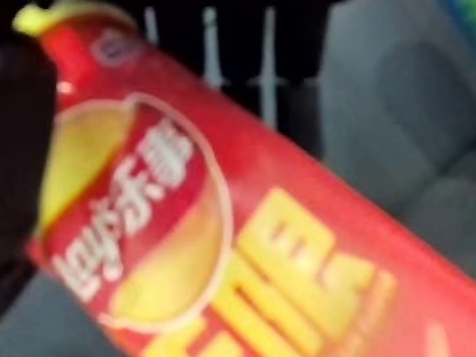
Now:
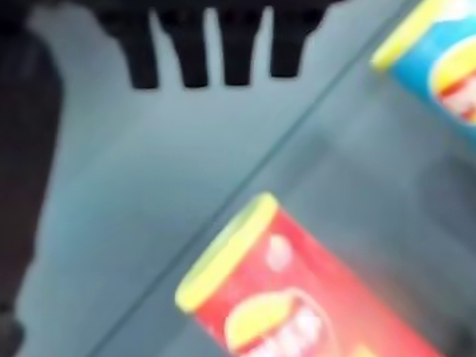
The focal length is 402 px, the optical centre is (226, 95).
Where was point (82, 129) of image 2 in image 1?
out of view
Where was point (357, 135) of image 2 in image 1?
hidden
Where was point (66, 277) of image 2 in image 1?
out of view
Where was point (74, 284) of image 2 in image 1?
hidden
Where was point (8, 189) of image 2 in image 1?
on the gripper
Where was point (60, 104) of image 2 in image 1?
on the gripper
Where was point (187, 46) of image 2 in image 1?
on the gripper
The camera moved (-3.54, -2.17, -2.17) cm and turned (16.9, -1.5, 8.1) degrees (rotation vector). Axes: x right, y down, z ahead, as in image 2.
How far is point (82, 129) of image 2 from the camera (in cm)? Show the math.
In image 1: out of view, so can't triangulate
Depth by eye ≈ 35.9 cm
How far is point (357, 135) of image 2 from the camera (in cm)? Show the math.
In image 1: hidden, so can't triangulate
Depth by eye ≈ 36.3 cm
